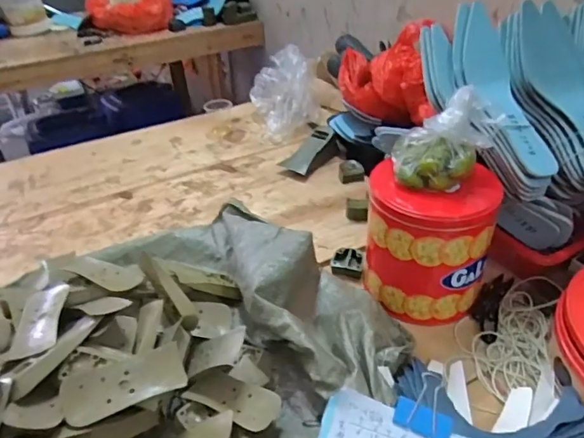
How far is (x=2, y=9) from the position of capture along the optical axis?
69.70 inches

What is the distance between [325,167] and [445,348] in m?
0.448

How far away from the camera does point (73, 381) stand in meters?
0.444

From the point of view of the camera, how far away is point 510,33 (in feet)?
2.078

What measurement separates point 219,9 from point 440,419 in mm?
1712

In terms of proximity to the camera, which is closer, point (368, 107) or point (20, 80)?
point (368, 107)

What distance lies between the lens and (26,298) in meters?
0.543

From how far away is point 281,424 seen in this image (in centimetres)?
50.1

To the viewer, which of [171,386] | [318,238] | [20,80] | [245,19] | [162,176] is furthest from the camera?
[245,19]

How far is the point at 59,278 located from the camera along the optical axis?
60.5cm

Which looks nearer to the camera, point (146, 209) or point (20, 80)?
point (146, 209)

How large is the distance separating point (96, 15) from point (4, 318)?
163.8cm

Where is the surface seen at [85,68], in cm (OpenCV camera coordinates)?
(-72.8, -53.1, 172.1)

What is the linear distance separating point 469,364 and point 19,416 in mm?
460

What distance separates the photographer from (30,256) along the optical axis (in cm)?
76.4

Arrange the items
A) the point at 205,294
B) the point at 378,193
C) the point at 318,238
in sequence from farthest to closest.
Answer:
the point at 318,238
the point at 205,294
the point at 378,193

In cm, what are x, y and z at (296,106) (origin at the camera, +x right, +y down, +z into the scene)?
(0.9, -24.1, 105.1)

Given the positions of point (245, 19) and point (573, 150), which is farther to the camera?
point (245, 19)

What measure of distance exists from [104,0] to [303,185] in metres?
1.458

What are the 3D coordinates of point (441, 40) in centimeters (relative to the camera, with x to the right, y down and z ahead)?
(19.1, -22.8, 62.4)

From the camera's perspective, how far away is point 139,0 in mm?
1747

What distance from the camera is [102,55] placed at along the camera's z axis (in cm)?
171.2

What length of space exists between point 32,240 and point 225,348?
1.526 feet
